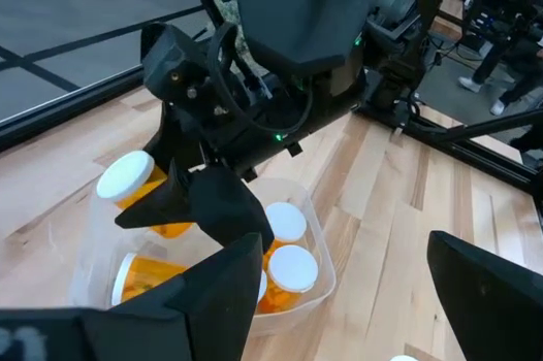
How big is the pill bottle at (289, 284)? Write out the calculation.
Physical size ≈ 5.9 cm
Opposite edges: (283, 311), (298, 246)
Size in pixels = √((298 - 283)² + (311 - 246)²) = 67 px
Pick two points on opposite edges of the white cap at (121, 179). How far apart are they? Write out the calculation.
Physical size ≈ 4.4 cm
Opposite edges: (103, 198), (147, 153)
Size in pixels = √((147 - 103)² + (198 - 153)²) = 63 px
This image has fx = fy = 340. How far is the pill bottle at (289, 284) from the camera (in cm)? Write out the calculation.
Distance = focal length · physical size / size in pixels = 340 · 5.9 / 67 = 29.9 cm
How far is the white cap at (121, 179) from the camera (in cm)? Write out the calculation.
Distance = focal length · physical size / size in pixels = 340 · 4.4 / 63 = 23.7 cm
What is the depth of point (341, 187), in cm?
51.3
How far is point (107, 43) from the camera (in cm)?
211.2
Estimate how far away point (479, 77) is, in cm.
310.4
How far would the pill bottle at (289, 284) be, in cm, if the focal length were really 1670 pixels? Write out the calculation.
Distance = focal length · physical size / size in pixels = 1670 · 5.9 / 67 = 147.1 cm
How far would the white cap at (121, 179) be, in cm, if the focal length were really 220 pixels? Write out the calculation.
Distance = focal length · physical size / size in pixels = 220 · 4.4 / 63 = 15.4 cm
